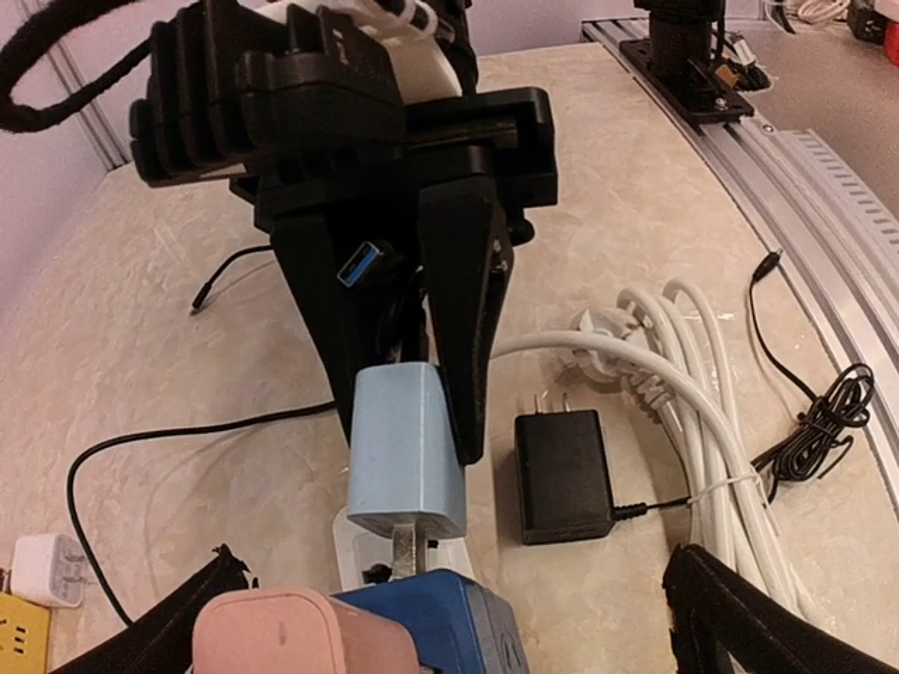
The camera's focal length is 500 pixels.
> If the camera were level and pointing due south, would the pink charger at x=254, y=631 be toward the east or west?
east
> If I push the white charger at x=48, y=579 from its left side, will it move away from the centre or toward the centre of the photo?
toward the centre
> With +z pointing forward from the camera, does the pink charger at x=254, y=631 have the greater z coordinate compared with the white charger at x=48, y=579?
no
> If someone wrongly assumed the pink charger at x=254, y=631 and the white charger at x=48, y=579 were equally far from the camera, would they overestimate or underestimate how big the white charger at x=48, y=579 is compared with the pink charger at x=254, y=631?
underestimate
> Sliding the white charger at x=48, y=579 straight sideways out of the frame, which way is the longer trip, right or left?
right
